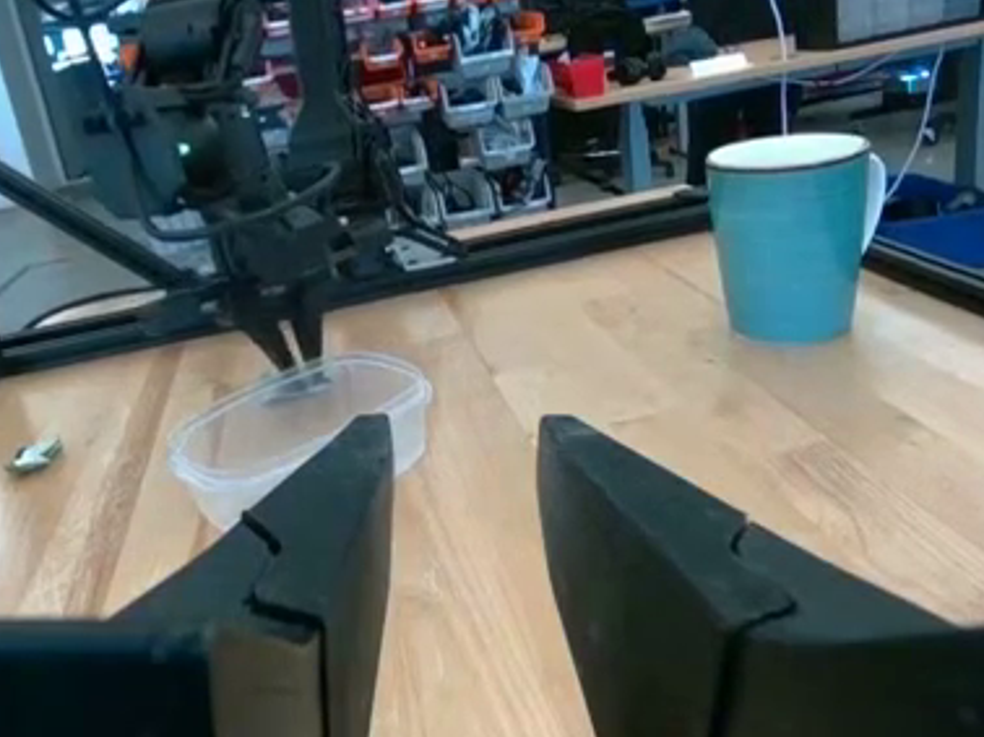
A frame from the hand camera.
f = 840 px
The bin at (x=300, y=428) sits 44.3 centimeters from the gripper's fingertips.
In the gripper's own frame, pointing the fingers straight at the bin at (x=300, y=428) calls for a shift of 6.2 centimeters left and 21.1 centimeters down.
